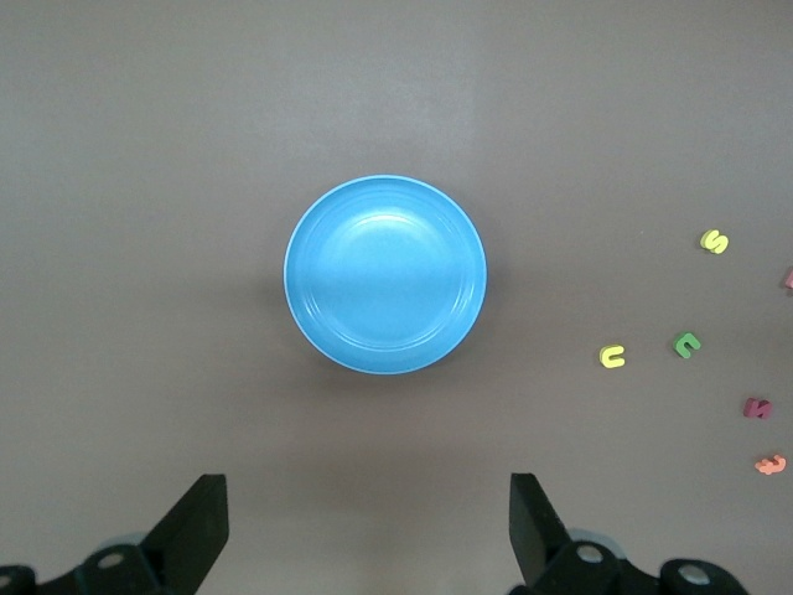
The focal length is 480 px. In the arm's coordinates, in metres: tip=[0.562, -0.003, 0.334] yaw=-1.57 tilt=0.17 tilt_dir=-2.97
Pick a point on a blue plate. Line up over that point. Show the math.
Blue plate: pixel (387, 269)
Spot straight below the gripper: (380, 281)
Offset right in the picture ~ 0.008 m
Offset up in the picture ~ 0.011 m
Picture right, in the arm's axes = (cos(yaw), sin(yaw)) = (cos(-1.57), sin(-1.57)) = (0.001, -1.000)
Picture up, in the arm's axes = (-sin(yaw), cos(yaw)) = (1.000, 0.001)
Move = offset right * picture right + offset up * picture up = 0.008 * (0.001, -1.000) + 0.011 * (1.000, 0.001) = (0.011, -0.008) m
Goal = tip + move = (0.562, -0.003) + (0.011, -0.008) = (0.573, -0.011) m
Distance to move = sqrt(0.011**2 + (-0.008)**2) = 0.014 m
Lined up before moving (within 0.02 m)? 0.014 < 0.02, so yes
